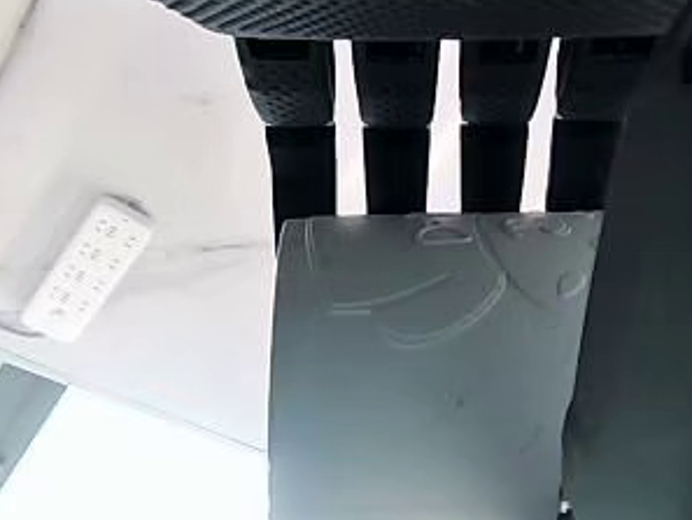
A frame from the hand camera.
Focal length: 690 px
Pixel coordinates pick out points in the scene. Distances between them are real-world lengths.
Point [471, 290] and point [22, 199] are 861 millimeters apart.
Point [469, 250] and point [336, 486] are 36 millimeters apart.
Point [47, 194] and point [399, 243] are 833 millimeters apart.
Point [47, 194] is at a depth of 854 millimeters.
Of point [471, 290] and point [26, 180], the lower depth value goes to point [471, 290].
